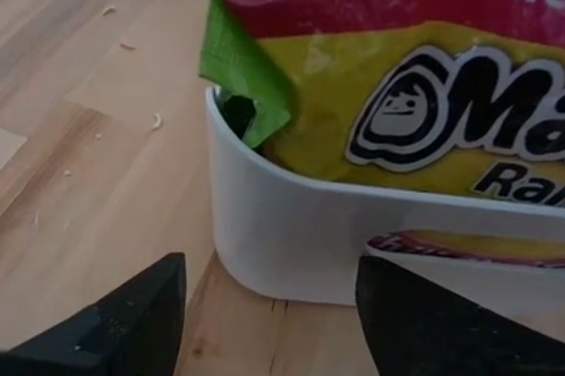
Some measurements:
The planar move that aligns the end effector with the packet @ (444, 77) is 0.021 meters right and 0.051 meters up.
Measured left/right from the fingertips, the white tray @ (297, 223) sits 0.003 meters right.
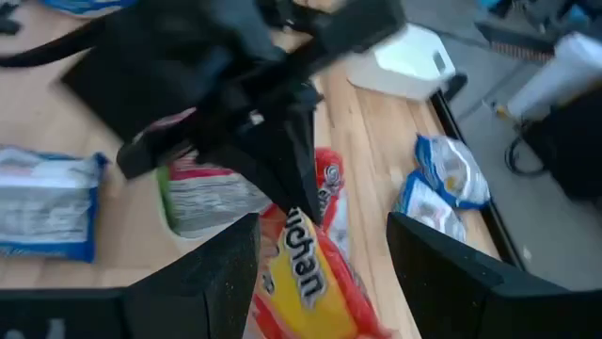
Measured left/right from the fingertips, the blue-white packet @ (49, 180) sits 0.241 meters left.
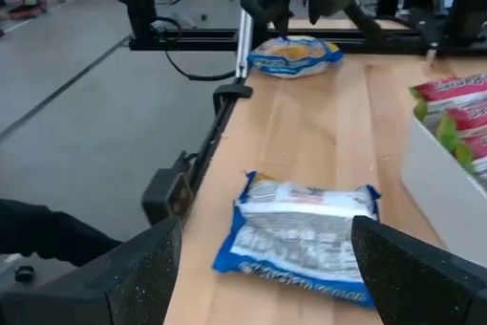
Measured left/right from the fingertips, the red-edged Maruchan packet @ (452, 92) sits 0.171 meters right.
